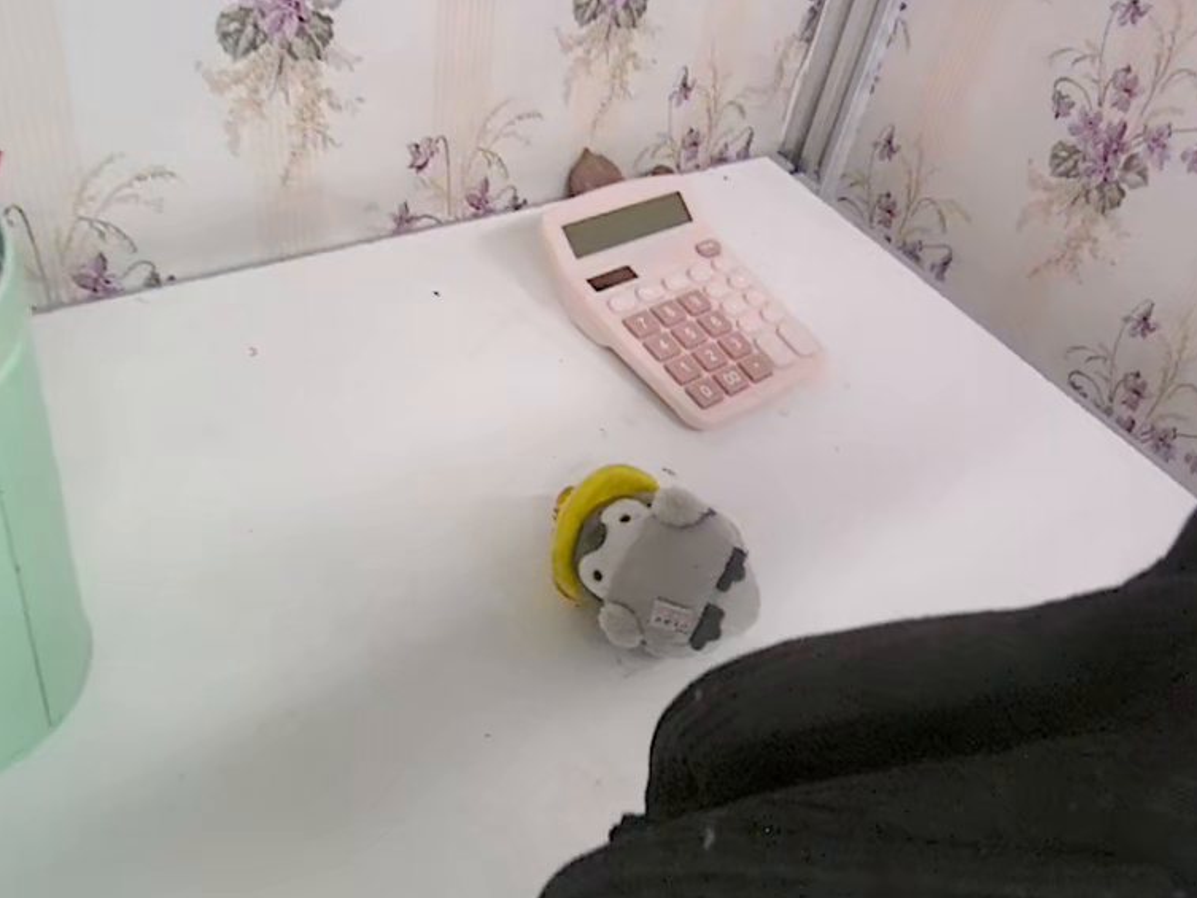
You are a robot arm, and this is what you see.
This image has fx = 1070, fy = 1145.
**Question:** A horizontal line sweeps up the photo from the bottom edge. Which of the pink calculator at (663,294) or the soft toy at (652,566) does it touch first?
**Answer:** the soft toy

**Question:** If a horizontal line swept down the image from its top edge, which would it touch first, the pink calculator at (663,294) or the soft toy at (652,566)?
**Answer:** the pink calculator

